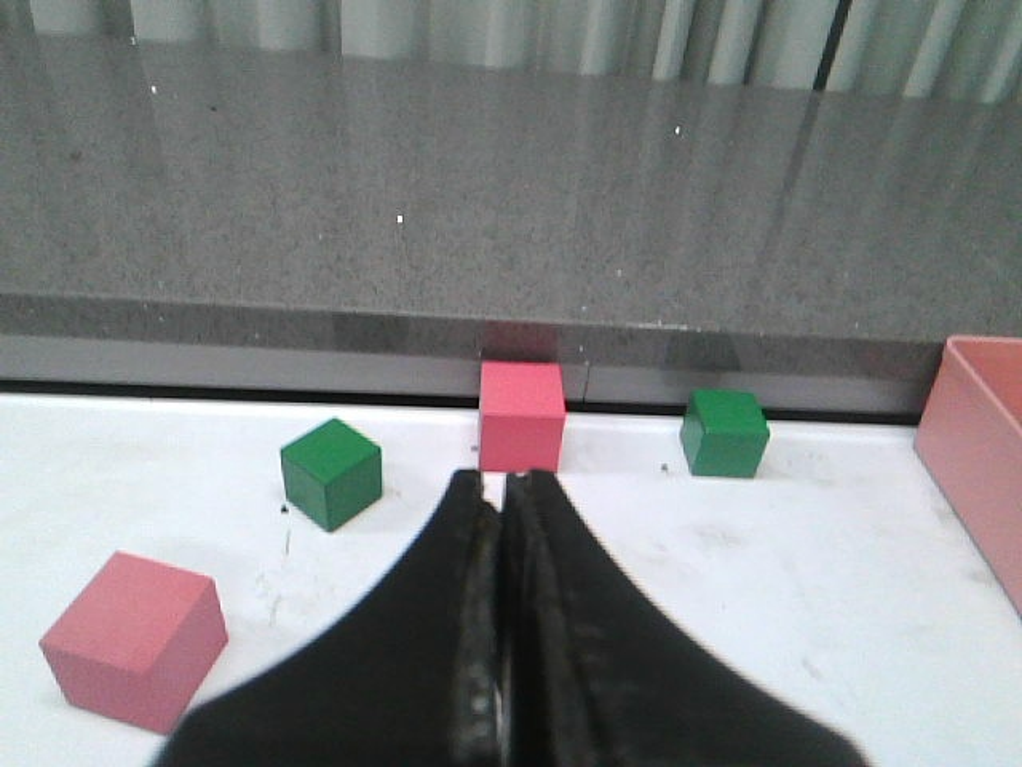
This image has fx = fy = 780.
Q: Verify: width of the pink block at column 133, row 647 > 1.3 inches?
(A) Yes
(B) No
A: (A)
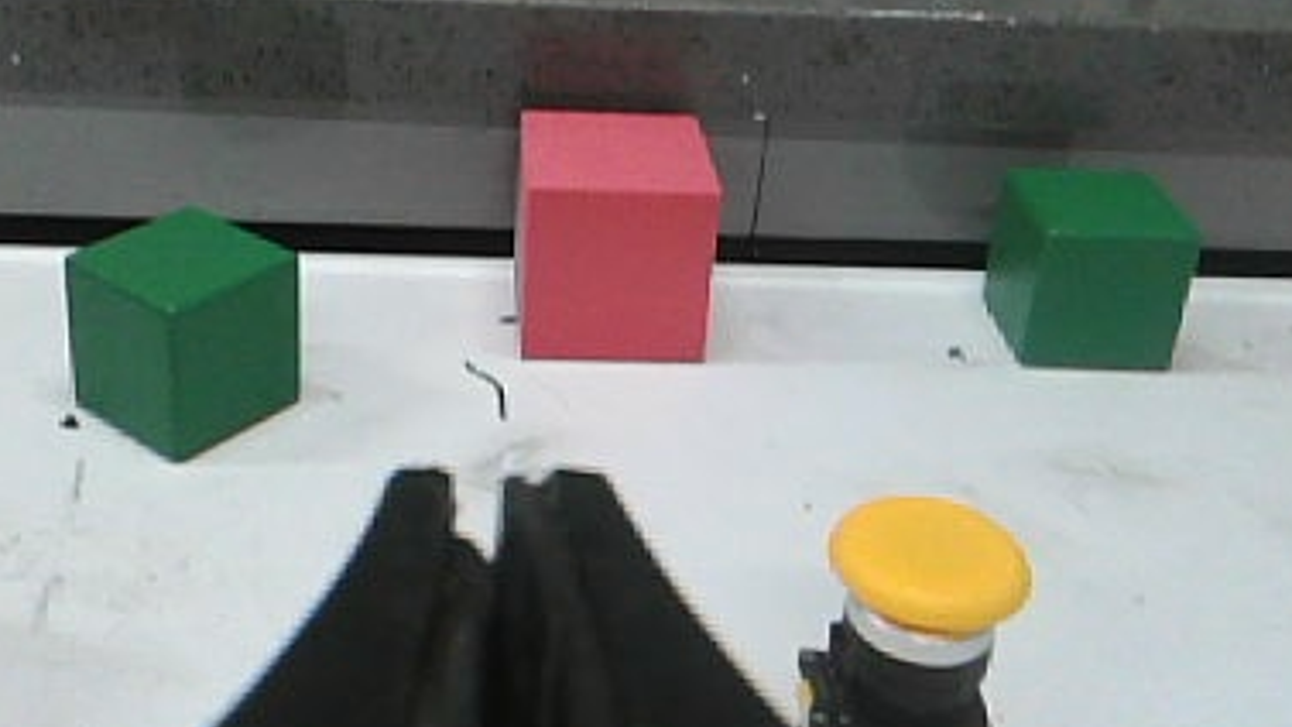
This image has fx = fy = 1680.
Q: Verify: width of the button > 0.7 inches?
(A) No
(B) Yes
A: (B)
